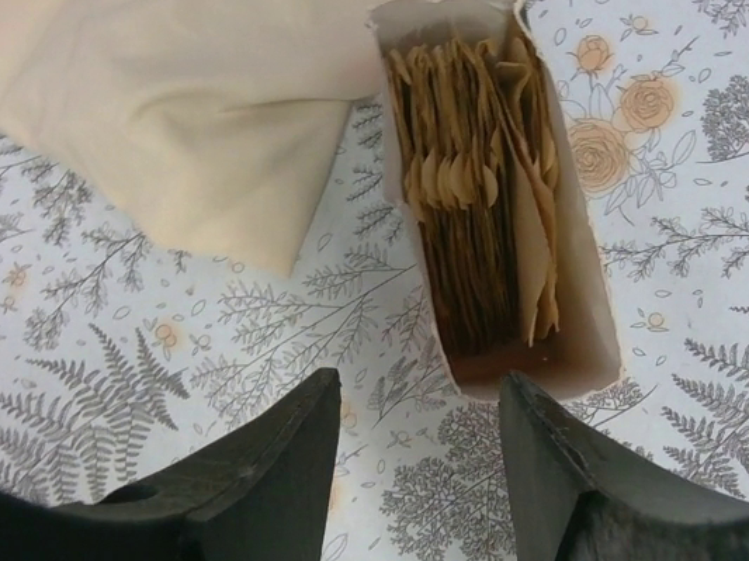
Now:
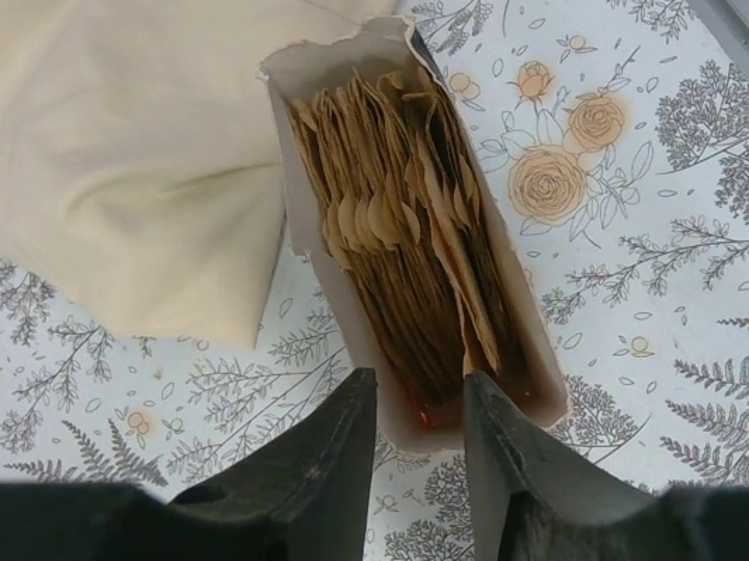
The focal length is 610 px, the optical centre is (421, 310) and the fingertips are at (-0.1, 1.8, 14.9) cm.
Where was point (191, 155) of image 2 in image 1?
[259, 79]
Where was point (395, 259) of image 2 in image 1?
[465, 218]
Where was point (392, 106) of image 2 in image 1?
[487, 72]
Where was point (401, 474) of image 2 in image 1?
[417, 413]
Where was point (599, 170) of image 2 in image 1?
[642, 151]
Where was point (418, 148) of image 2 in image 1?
[506, 116]
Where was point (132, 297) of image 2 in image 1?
[181, 212]
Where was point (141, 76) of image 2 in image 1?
out of view
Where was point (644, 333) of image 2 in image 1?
[661, 310]
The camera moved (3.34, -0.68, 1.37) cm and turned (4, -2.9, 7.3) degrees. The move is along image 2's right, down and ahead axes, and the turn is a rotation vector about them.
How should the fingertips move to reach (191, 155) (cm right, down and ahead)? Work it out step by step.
In image 1: (259, 79)
Lens distortion: small
Without the rotation = (259, 79) rotated by (-4, 2.9, -7.3) degrees = (270, 149)
Parallax in x = 270 - 191 = 79 px
Pixels from centre = 270 - 421 = -151 px
Depth = (focal length * move right - pixels from centre * move ahead) / parallax = (610 * 3.34 - (-151) * 1.37) / 79 = (2037.4 - (-206.87)) / 79 = 2244.27 / 79 = 28.4 cm
Right of the camera = (x - centre x) * depth / focal length = (191 - 421) * 28.4 / 610 = -10.7 cm
Down from the camera = (y - centre y) * depth / focal length = (155 - 310) * 28.4 / 610 = -7.2 cm
Offset = (right, down, depth) - fingertips = (-10.7, -7.2, 28.4) - (-0.1, 1.8, 14.9) = (-10.6, -9.0, 13.5) cm
Between the fingers? no
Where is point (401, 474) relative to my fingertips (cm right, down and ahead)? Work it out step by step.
In image 1: (417, 413)
Lens distortion: small
Without the rotation = (417, 413) rotated by (-4, 2.9, -7.3) degrees = (464, 455)
Parallax in x = 464 - 401 = 63 px
Pixels from centre = 464 - 421 = 43 px
Depth = (focal length * move right - pixels from centre * move ahead) / parallax = (610 * 3.34 - 43 * 1.37) / 63 = (2037.4 - 58.91) / 63 = 1978.49 / 63 = 31.4 cm
Right of the camera = (x - centre x) * depth / focal length = (401 - 421) * 31.4 / 610 = -1.0 cm
Down from the camera = (y - centre y) * depth / focal length = (474 - 310) * 31.4 / 610 = 8.4 cm
Offset = (right, down, depth) - fingertips = (-1.0, 8.4, 31.4) - (-0.1, 1.8, 14.9) = (-0.9, 6.6, 16.5) cm
Between the fingers? no
